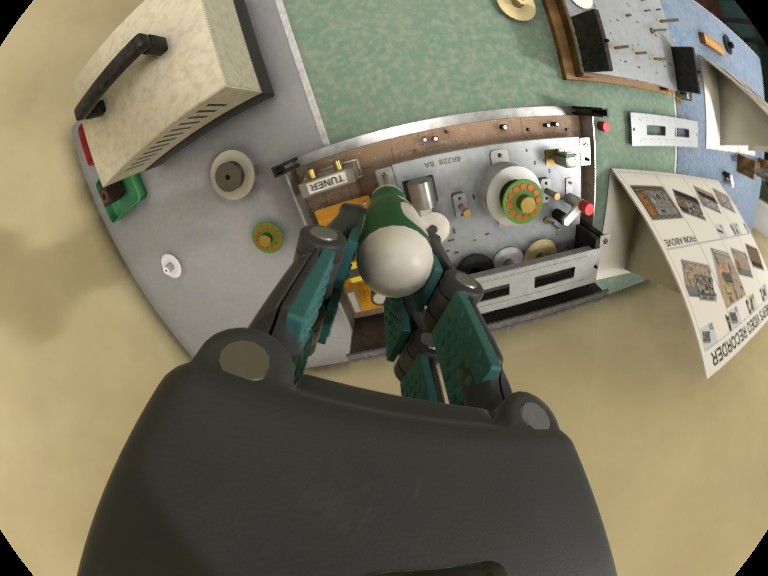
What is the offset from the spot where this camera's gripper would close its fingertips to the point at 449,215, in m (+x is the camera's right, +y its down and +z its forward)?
(0.075, -0.073, 0.153)

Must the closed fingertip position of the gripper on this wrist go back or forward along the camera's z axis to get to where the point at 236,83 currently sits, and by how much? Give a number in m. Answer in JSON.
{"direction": "forward", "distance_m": 0.025}

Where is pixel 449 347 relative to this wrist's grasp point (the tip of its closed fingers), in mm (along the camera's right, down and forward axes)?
(24, 24, -49)

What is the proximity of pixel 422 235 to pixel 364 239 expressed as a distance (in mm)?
20

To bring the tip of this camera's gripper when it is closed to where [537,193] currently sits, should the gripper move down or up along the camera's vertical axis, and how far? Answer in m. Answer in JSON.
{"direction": "up", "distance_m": 0.082}

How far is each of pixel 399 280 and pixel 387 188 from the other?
0.289ft

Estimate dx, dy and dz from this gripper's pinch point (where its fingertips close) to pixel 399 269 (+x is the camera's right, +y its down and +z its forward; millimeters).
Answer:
(9, 0, -41)

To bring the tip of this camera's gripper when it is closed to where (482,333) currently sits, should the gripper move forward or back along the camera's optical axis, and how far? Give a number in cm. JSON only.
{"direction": "back", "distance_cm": 5.9}

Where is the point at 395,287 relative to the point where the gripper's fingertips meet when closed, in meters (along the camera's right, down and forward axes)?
(0.008, 0.005, -0.038)

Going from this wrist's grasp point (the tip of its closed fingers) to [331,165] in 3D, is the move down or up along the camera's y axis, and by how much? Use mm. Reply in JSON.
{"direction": "up", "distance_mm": 127}

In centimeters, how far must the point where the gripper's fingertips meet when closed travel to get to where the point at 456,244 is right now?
19.8

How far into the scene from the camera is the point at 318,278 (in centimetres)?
6.4

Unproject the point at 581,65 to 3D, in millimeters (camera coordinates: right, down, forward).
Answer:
(221, -249, 175)

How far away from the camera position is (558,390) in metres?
0.305

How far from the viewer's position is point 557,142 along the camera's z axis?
0.753 ft

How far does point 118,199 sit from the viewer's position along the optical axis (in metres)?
0.258

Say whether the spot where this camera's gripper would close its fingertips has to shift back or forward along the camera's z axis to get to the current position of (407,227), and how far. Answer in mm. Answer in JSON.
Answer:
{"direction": "back", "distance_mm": 39}

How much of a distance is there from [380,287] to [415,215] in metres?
0.035

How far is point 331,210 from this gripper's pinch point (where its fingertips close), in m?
0.190

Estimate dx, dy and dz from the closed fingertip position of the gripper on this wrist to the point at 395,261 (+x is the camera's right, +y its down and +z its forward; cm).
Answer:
(0.8, -0.3, -4.2)
